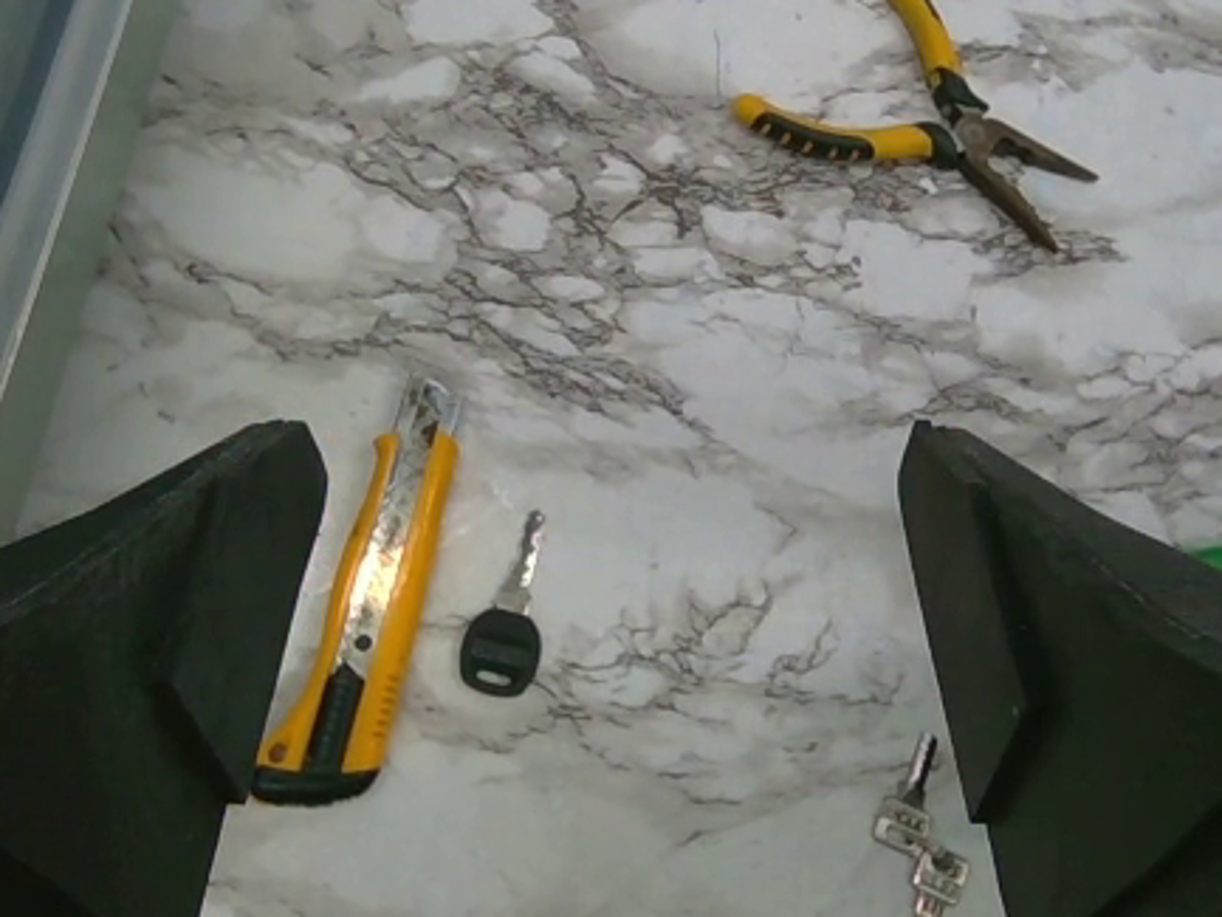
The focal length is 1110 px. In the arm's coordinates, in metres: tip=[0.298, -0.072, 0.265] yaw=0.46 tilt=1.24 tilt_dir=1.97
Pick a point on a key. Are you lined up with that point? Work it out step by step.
Key: at (500, 644)
Spot straight below the gripper: (503, 619)
Gap right in the image: about -0.001 m
Gap up in the image: about -0.009 m
Image right, in the arm's axes = (cos(yaw), sin(yaw)) = (cos(0.46), sin(0.46)) = (0.896, 0.444)
Image up, in the arm's axes = (-sin(yaw), cos(yaw)) = (-0.444, 0.896)
Move = gap right * image right + gap up * image up = -0.001 * (0.896, 0.444) + (-0.009) * (-0.444, 0.896) = (0.003, -0.009) m
New position = tip + move = (0.298, -0.072) + (0.003, -0.009) = (0.301, -0.081) m
Distance to move = sqrt(0.003^2 + (-0.009)^2) = 0.009 m
Lined up (within 0.02 m)? 0.009 < 0.02, so yes
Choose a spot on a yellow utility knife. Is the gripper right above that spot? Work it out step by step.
Yellow utility knife: at (325, 751)
Spot straight below the gripper: (503, 619)
Gap right in the image: about -0.054 m
Gap up in the image: about -0.042 m
Image right, in the arm's axes = (cos(yaw), sin(yaw)) = (cos(0.46), sin(0.46)) = (0.896, 0.444)
Image up, in the arm's axes = (-sin(yaw), cos(yaw)) = (-0.444, 0.896)
Move = gap right * image right + gap up * image up = -0.054 * (0.896, 0.444) + (-0.042) * (-0.444, 0.896) = (-0.030, -0.062) m
New position = tip + move = (0.298, -0.072) + (-0.030, -0.062) = (0.268, -0.134) m
Distance to move = sqrt((-0.030)^2 + (-0.062)^2) = 0.069 m
Lined up (within 0.02 m)? 0.069 >= 0.02, so no
